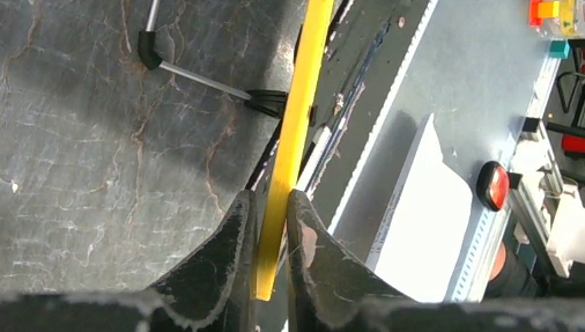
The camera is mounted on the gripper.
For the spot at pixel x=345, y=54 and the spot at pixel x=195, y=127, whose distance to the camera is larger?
The spot at pixel x=345, y=54

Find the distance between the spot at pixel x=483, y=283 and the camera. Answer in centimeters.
81.6 cm

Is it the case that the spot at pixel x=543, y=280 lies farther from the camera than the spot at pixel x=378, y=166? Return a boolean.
True

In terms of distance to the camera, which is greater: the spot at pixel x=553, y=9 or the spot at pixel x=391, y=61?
The spot at pixel x=553, y=9

